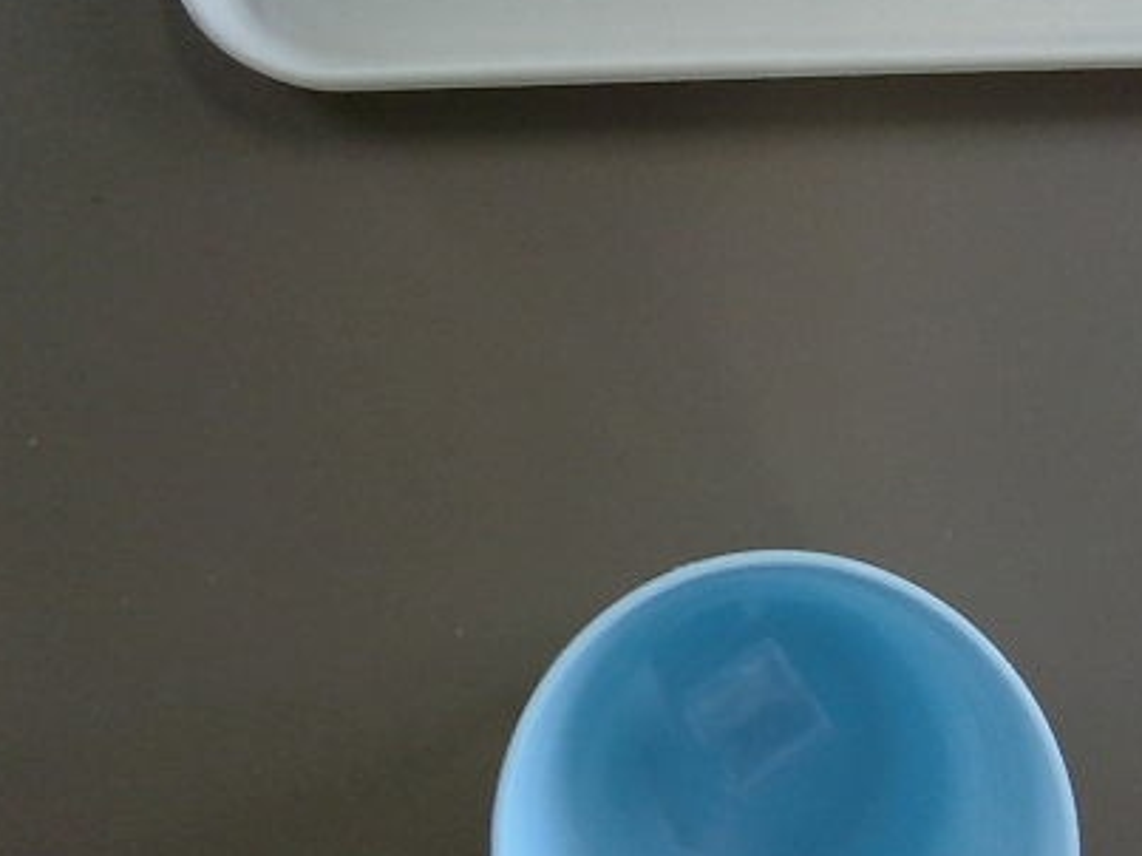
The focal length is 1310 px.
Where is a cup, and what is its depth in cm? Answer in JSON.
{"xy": [775, 783], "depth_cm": 24.9}
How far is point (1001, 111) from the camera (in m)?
0.272
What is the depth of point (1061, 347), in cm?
26.5
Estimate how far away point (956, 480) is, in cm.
26.1
